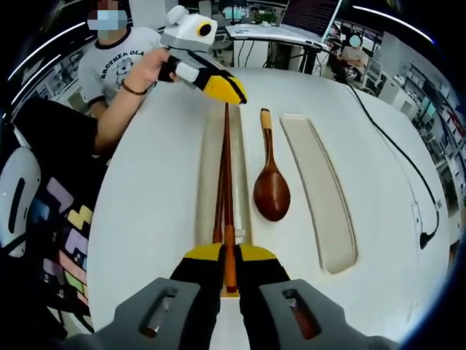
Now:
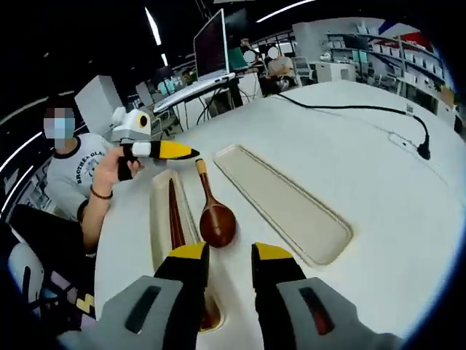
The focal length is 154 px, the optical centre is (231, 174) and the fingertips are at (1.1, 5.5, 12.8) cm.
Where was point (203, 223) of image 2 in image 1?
[260, 185]
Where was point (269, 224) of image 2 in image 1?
[311, 218]
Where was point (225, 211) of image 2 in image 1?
[283, 184]
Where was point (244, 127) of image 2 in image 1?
[315, 102]
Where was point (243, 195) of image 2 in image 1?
[300, 176]
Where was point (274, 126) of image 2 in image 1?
[341, 119]
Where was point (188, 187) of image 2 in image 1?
[247, 133]
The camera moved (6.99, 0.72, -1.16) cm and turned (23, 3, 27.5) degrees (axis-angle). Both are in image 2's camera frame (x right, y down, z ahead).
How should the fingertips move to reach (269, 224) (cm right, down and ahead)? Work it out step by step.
Match in image 1: (311, 218)
Lens distortion: too large to triangulate
Depth by eye ≈ 14.6 cm
Right of the camera ≈ 3.8 cm
Down from the camera ≈ 5.0 cm
Offset = (right, down, depth) - fingertips = (3.8, 5.0, 14.6) - (1.1, 5.5, 12.8) = (2.7, -0.5, 1.8) cm
Would closing now pinch that exact spot? no
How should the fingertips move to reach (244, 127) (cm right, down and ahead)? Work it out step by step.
Match in image 1: (315, 102)
Lens distortion: too large to triangulate
Depth by eye ≈ 34.2 cm
Right of the camera ≈ 3.0 cm
Down from the camera ≈ -10.8 cm
Offset = (right, down, depth) - fingertips = (3.0, -10.8, 34.2) - (1.1, 5.5, 12.8) = (1.9, -16.3, 21.4) cm
Would closing now pinch that exact spot? no
